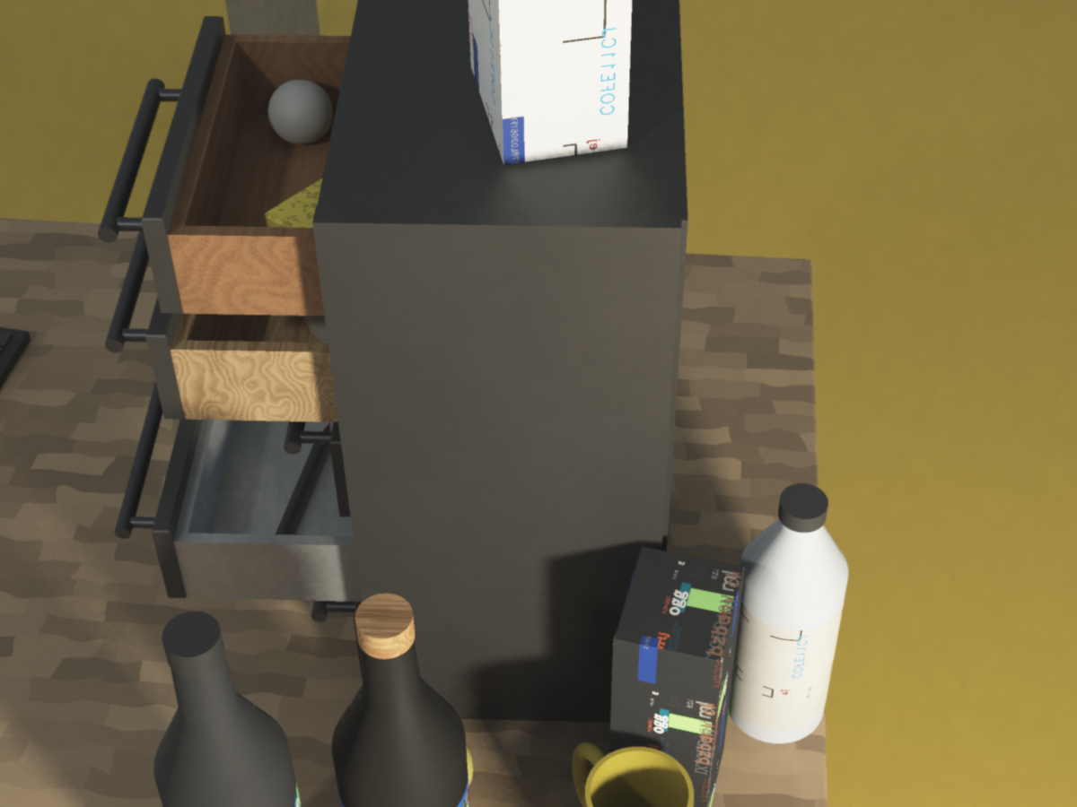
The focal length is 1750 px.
how far apart the ball located at (300, 111) and the box located at (677, 662)
Answer: About 40.3 centimeters
how far apart the bottle located at (788, 620) and the point at (189, 570)
Answer: About 39.2 centimeters
how far apart the point at (933, 727) and the point at (459, 518)
Answer: About 119.8 centimeters
how far apart the point at (607, 351) and the point at (829, 605)
Answer: About 25.7 centimeters
how far apart the point at (838, 692) and the point at (407, 797)
Answer: About 126.3 centimeters
